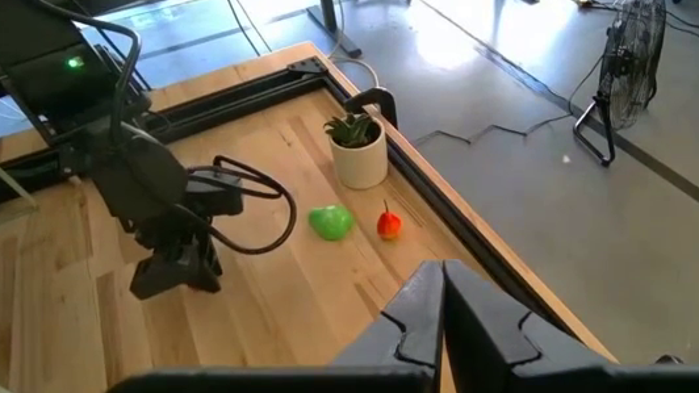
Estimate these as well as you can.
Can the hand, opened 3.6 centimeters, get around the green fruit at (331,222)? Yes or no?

no

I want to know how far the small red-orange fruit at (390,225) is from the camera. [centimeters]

52.7 centimeters

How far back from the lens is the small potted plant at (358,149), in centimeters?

54.9 centimeters

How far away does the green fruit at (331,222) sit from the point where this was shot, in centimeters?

53.8 centimeters

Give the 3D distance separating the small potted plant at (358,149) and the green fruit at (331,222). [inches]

3.9 inches

